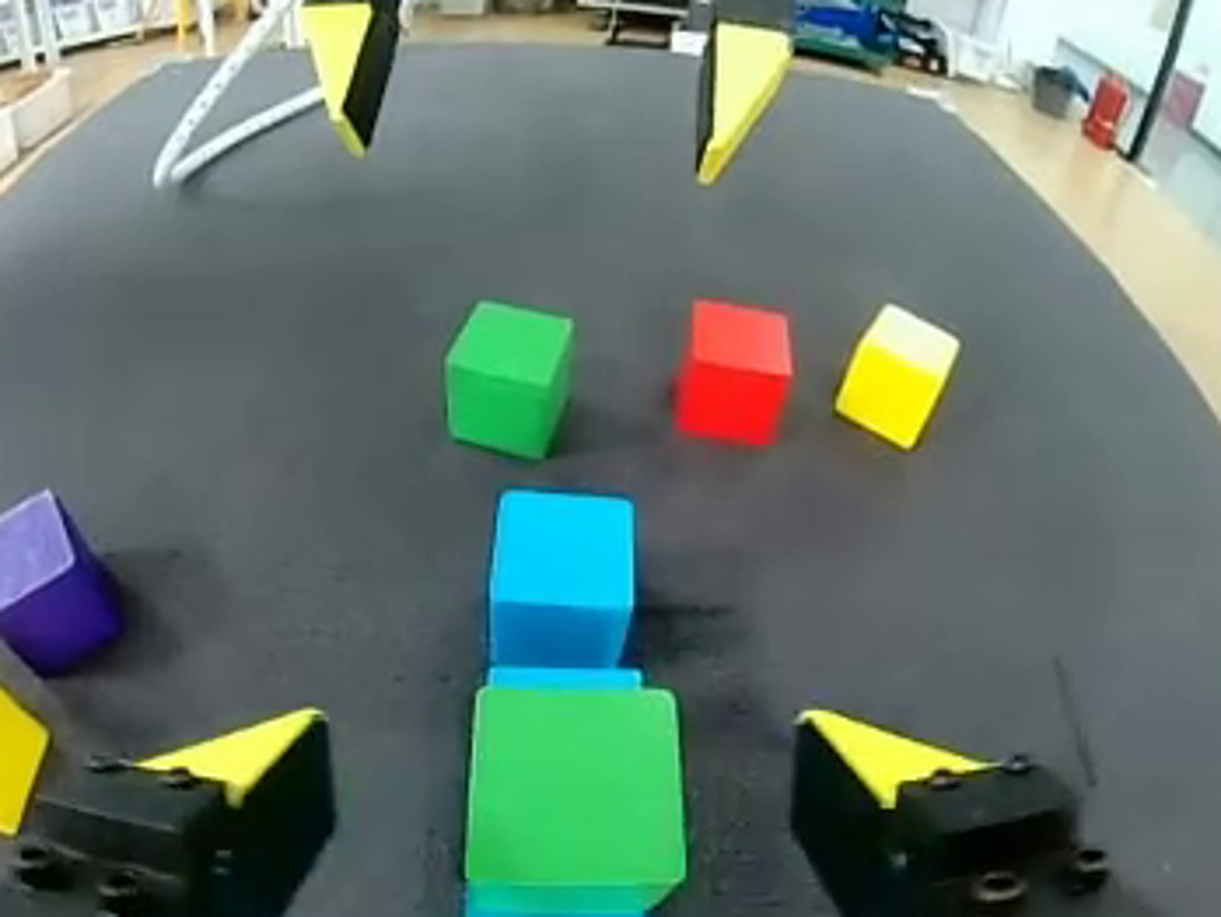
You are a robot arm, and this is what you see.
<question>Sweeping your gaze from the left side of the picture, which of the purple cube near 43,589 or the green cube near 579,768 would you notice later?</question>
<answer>the green cube</answer>
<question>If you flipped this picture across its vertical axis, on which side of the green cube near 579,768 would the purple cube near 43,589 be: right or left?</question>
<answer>right</answer>
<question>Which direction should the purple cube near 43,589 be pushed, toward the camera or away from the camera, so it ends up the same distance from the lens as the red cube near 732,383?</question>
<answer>away from the camera</answer>
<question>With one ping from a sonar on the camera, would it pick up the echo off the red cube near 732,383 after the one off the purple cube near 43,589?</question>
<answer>yes</answer>
